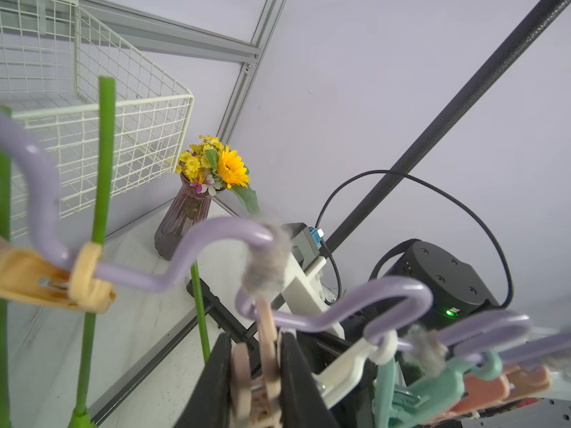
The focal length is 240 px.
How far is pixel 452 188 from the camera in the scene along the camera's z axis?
587mm

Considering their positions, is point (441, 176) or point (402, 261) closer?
point (402, 261)

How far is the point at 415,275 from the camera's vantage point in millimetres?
198

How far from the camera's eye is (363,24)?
510 millimetres

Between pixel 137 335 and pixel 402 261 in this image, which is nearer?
pixel 402 261

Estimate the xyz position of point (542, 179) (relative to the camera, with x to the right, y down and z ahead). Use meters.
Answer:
(0.500, -0.063, 0.535)

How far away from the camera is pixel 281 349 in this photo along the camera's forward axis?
0.089 meters

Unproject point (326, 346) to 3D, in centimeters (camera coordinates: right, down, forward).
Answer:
(2.9, 9.2, 18.4)

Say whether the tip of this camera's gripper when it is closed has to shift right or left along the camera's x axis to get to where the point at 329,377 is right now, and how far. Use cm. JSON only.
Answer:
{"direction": "right", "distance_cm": 3.3}

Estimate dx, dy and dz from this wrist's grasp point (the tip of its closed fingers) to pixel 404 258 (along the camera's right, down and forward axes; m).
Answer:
(0.108, -0.015, 0.118)

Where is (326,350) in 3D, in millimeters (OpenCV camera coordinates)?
(29, 94, 183)

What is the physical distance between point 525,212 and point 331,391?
651mm

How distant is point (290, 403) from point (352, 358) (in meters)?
0.072

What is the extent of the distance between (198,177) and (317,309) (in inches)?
11.53

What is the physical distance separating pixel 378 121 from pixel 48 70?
58.0 cm

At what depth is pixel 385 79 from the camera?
538mm

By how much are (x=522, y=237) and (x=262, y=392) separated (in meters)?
0.720

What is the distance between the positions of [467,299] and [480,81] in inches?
6.47

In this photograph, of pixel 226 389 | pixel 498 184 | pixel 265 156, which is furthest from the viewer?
pixel 265 156

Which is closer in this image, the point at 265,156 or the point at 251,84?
the point at 251,84

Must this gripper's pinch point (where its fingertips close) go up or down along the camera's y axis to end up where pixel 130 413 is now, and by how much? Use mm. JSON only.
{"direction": "down", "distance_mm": 222}

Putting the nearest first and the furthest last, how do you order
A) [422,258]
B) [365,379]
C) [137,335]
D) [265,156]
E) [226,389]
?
[226,389], [365,379], [422,258], [137,335], [265,156]

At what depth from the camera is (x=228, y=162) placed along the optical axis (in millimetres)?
410

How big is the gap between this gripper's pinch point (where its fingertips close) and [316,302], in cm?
9.7

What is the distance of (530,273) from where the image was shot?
2.003 feet

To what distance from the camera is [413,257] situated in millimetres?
204

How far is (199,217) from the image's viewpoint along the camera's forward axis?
479mm
